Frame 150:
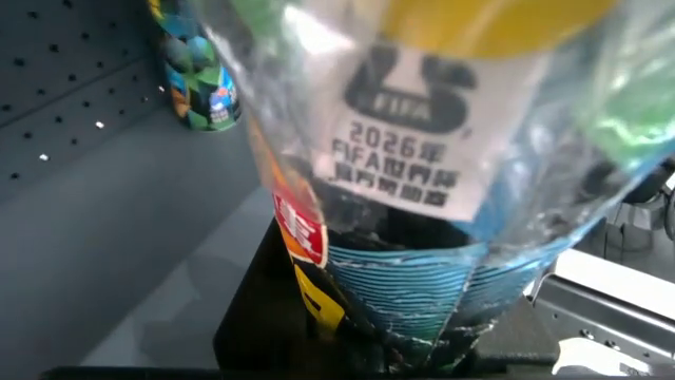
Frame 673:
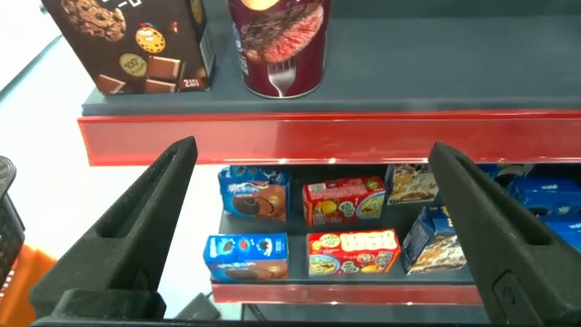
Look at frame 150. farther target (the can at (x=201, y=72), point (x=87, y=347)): the can at (x=201, y=72)
